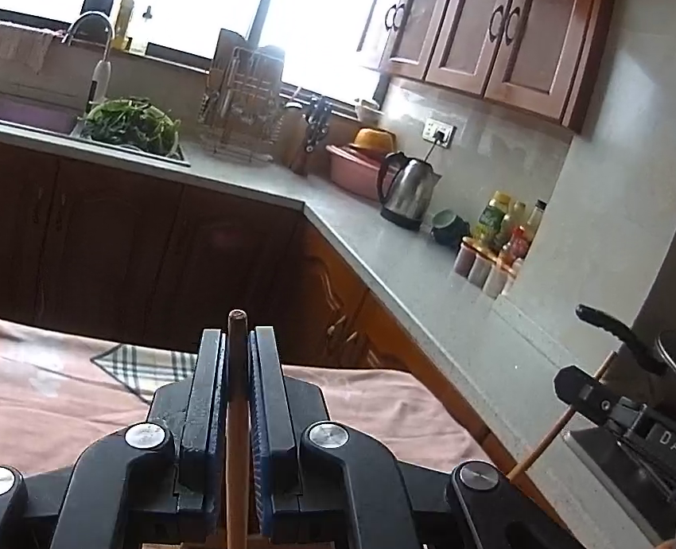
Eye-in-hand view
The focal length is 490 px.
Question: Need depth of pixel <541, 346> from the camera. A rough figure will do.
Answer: Roughly 102 centimetres from the viewpoint.

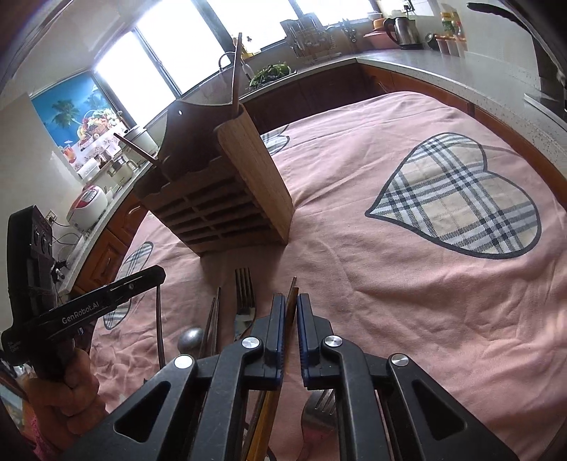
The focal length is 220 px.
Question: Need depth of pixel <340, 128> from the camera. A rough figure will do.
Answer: Roughly 36 centimetres from the viewpoint.

